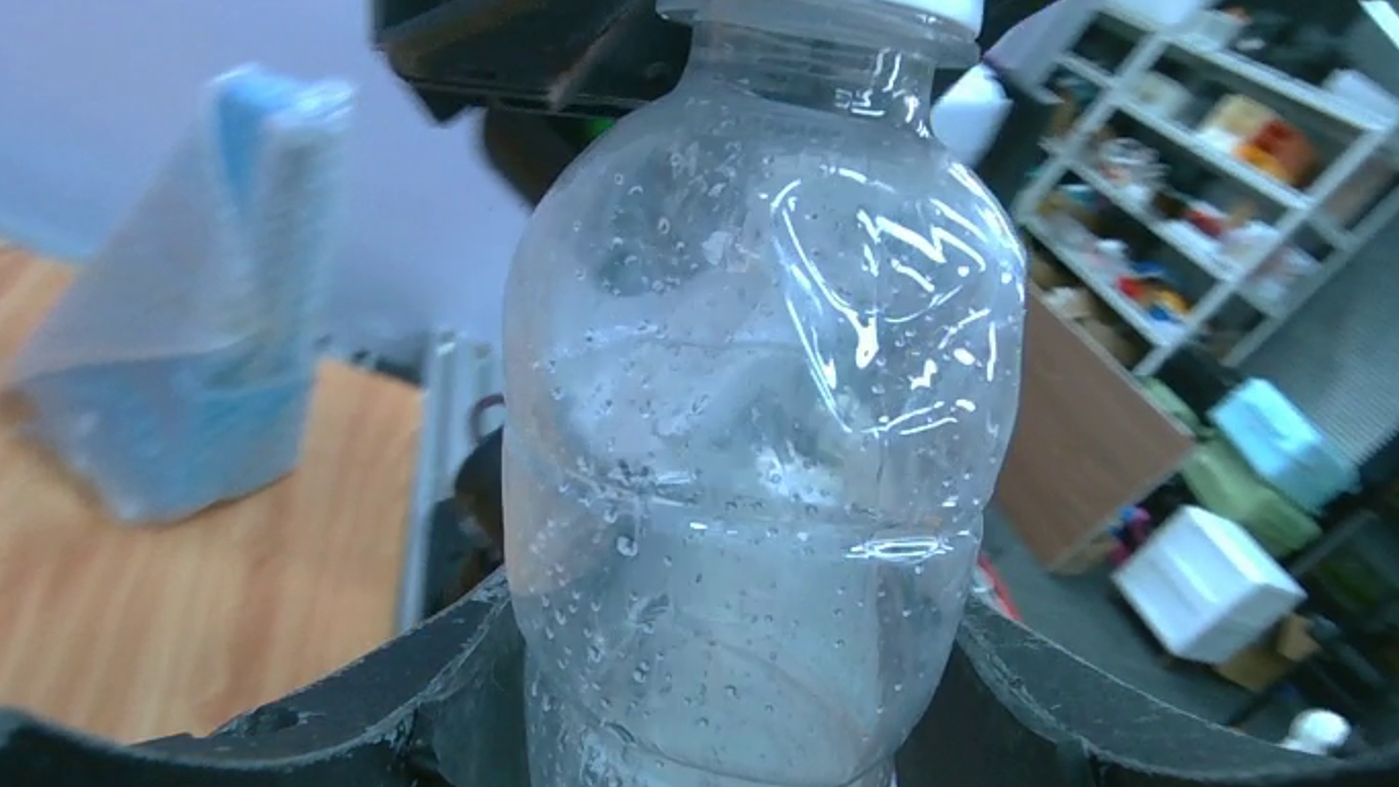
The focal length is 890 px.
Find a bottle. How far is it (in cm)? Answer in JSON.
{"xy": [767, 296], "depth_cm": 7.9}
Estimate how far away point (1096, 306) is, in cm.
411.8
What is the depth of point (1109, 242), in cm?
411.3
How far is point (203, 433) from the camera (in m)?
0.431
